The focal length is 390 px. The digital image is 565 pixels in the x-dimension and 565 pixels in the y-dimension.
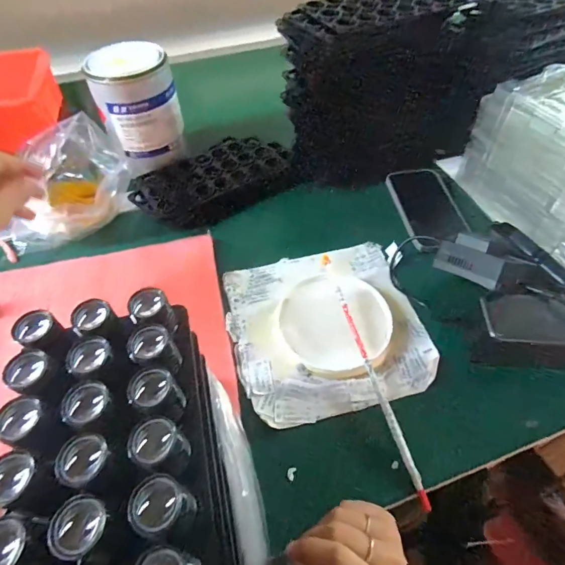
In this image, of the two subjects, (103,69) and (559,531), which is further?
(559,531)

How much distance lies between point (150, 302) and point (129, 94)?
1.268 feet

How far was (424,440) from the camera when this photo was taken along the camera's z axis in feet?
1.396

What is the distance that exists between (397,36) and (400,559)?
0.531 m

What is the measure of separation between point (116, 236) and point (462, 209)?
0.461 m

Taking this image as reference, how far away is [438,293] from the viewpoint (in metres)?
0.446

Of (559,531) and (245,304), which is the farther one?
(559,531)

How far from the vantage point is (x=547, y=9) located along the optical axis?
0.459 metres

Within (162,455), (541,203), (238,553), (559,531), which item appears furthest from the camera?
(559,531)

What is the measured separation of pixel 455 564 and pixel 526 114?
583 mm

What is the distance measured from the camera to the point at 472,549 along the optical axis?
534 mm

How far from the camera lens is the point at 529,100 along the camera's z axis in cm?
43.6

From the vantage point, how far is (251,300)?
445 millimetres

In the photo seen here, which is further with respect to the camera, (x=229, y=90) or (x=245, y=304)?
(x=229, y=90)

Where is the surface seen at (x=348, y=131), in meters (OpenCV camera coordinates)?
(0.090, -0.204, 0.530)

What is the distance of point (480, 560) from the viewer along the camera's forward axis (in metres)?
0.532

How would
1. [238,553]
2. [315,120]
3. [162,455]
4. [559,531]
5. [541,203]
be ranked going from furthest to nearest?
1. [559,531]
2. [315,120]
3. [541,203]
4. [238,553]
5. [162,455]

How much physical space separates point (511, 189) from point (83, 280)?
52.8cm

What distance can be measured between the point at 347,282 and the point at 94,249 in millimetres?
331

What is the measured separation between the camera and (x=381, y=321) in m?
0.408

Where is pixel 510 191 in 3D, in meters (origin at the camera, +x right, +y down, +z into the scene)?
(0.290, -0.116, 0.497)

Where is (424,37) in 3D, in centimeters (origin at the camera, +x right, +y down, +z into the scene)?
(17.3, -29.8, 47.6)

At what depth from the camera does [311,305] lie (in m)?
0.424
